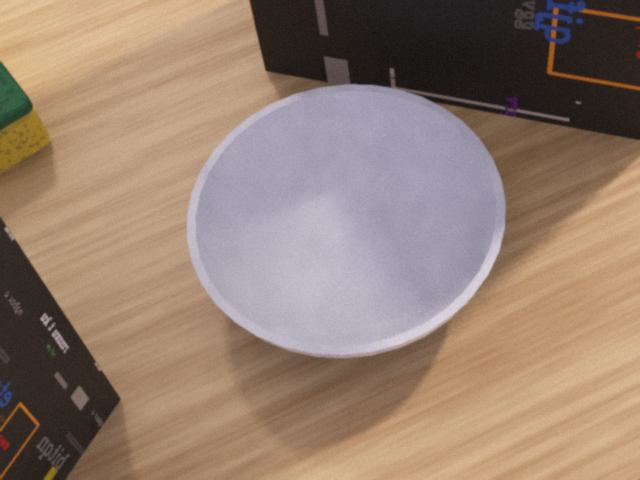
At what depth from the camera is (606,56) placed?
37.7cm

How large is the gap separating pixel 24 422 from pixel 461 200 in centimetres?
16.4

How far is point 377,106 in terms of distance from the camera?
0.399 meters

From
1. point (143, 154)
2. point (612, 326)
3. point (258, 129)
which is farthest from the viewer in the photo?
point (143, 154)

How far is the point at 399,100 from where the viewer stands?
0.394 meters

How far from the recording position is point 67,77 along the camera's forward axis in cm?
45.7

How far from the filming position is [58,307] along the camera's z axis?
0.320 metres

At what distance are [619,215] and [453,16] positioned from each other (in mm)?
92

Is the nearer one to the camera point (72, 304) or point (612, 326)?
point (612, 326)

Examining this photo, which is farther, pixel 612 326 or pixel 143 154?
pixel 143 154

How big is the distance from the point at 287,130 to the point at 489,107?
79mm

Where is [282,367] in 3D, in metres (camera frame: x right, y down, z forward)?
(-0.013, 0.043, 0.378)

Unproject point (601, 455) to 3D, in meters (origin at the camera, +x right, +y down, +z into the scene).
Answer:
(0.089, 0.068, 0.350)

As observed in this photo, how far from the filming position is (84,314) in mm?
397

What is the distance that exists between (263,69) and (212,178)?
0.256 feet

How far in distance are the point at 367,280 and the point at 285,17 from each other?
10.5cm

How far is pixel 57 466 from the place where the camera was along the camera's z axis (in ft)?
1.169

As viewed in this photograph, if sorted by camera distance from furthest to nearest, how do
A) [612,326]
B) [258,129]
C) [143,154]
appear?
[143,154]
[258,129]
[612,326]

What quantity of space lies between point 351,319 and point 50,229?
0.402 ft

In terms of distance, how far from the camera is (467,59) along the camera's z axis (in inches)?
15.78

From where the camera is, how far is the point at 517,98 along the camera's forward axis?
411 millimetres

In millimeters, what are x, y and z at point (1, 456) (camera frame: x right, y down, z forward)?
(-93, 63, 324)
